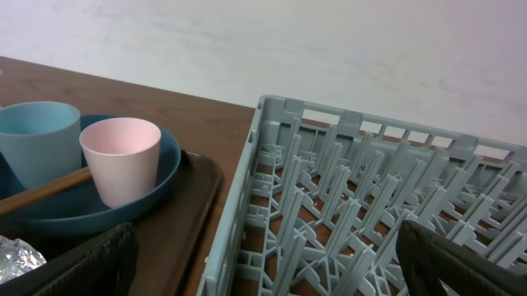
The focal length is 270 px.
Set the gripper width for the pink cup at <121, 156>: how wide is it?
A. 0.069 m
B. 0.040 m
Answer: A.
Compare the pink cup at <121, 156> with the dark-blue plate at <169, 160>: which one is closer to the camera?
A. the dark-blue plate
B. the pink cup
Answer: B.
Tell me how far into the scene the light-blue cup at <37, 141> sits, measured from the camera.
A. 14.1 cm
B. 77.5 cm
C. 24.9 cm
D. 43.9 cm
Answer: C.
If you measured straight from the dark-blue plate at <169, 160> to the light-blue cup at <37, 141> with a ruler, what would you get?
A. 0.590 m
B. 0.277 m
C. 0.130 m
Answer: C.
